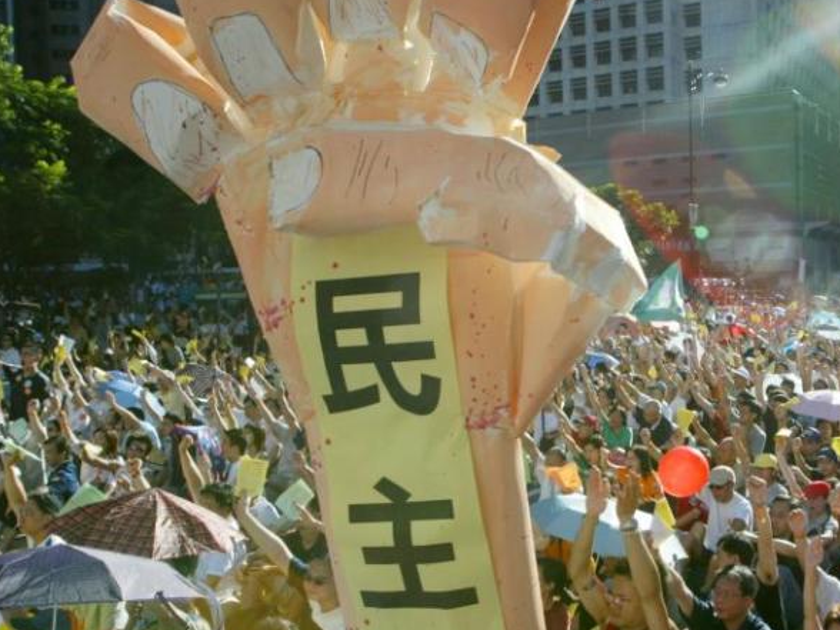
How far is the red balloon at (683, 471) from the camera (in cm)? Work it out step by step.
Edge pixels: (656, 471), (710, 471)
Actual size ≈ 29.3 cm
Apparent size = 710 - 656 = 54 px
Focal length ≈ 1260 px
Distance from the camera = focal length * actual size / apparent size = 1260 * 29.3 / 54 = 683.7 cm
